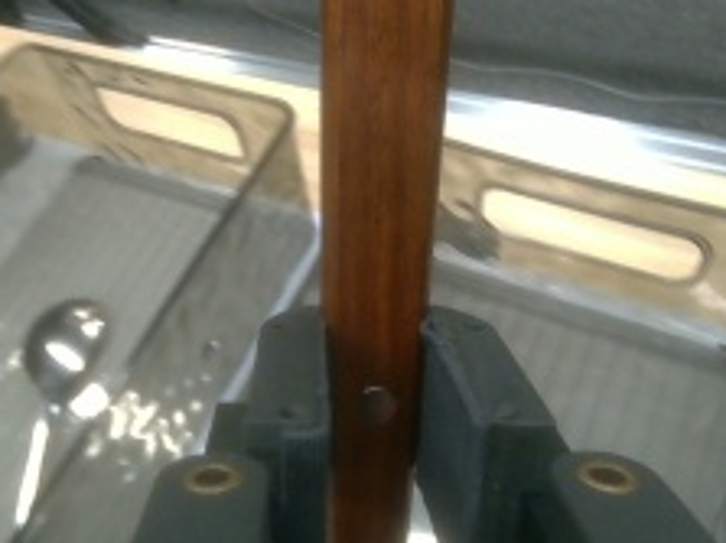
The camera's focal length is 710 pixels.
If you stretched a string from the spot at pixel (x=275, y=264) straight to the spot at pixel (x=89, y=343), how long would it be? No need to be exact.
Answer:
~10 centimetres
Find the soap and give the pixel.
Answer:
I can't see the soap here.
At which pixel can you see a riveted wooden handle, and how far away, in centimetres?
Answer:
(x=385, y=170), 8 centimetres
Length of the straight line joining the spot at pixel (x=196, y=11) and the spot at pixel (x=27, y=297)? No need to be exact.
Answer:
~130 centimetres
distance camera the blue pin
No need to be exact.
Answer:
This image doesn't seem to have a blue pin in it.
